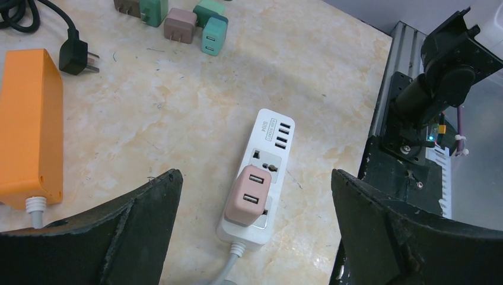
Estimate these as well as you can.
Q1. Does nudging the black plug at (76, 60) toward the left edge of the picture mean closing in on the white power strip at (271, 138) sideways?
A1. no

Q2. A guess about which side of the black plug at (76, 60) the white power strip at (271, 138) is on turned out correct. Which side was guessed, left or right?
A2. right

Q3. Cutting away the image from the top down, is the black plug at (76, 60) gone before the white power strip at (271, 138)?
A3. yes

